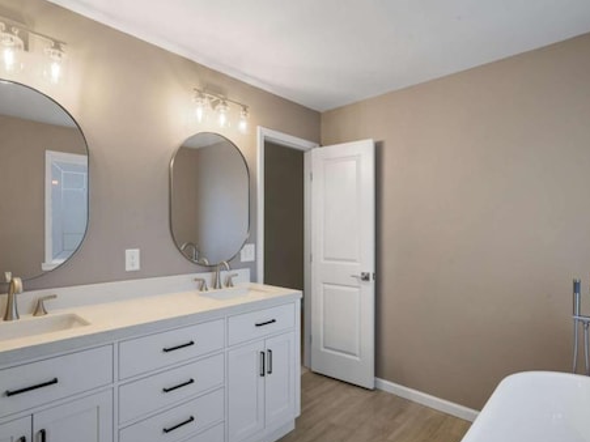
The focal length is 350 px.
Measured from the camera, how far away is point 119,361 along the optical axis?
1444 millimetres

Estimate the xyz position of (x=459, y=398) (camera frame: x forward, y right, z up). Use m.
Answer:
(2.39, 1.18, -1.26)

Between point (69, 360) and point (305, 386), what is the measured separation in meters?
2.02

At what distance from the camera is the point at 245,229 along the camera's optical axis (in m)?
2.62

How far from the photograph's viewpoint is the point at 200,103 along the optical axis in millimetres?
2345

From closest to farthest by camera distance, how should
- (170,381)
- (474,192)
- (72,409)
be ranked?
(72,409)
(170,381)
(474,192)

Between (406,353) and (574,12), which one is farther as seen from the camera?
(406,353)

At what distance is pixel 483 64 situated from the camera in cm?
237

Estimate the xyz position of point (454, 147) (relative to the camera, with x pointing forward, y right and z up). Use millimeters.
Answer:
(2483, 1144, 523)

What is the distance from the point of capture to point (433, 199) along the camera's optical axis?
2.58 meters

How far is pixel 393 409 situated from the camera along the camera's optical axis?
249 centimetres

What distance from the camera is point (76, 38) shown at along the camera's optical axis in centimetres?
188

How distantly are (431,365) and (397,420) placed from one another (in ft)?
1.56

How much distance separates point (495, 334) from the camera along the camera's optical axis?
2.25 meters

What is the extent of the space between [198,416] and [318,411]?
1107 mm

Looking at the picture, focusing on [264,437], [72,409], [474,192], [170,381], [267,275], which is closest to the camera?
[72,409]

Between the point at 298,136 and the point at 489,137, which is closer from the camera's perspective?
the point at 489,137

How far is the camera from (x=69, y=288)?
1.77 metres

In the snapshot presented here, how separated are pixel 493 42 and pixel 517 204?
100 centimetres

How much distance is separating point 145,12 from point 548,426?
2892 mm

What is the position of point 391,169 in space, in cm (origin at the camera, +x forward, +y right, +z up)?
(283, 79, 41)

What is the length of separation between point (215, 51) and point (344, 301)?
2108mm

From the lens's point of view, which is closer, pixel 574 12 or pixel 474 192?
pixel 574 12
